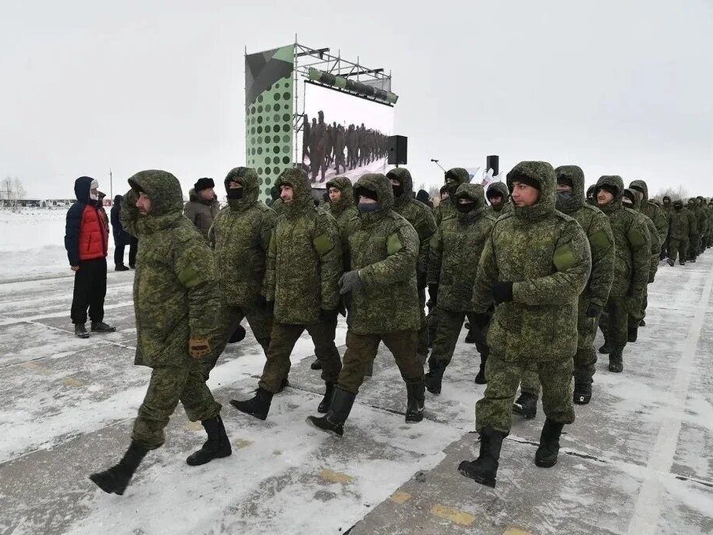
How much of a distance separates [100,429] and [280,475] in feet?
4.87

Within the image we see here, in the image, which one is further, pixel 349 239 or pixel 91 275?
pixel 91 275

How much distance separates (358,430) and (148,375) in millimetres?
2212

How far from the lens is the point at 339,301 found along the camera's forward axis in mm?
3996

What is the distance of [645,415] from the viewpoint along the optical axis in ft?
14.4

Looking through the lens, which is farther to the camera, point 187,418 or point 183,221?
point 187,418

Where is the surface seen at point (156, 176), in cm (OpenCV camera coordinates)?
(-113, -51, 304)

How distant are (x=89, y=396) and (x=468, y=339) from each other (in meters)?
4.33

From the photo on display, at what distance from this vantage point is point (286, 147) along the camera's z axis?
18166 millimetres

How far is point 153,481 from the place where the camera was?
3129 millimetres

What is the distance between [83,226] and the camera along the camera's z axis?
20.9 ft

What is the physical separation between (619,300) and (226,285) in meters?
4.05

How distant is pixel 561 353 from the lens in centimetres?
318

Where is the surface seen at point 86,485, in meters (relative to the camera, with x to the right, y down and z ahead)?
(-1.54, 1.25, 3.07)

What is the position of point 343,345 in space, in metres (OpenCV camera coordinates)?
(-0.15, 0.93, 6.43)

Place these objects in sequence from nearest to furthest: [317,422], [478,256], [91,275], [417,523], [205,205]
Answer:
[417,523] < [317,422] < [478,256] < [91,275] < [205,205]

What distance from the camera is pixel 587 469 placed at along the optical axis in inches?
134

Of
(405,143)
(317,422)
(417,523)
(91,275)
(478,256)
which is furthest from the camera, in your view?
(405,143)

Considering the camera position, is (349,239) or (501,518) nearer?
(501,518)

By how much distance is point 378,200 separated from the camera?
3.83 metres

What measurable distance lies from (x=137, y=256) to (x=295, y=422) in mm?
1785

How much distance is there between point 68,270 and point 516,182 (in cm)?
1172

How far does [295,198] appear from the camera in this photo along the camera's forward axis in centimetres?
404
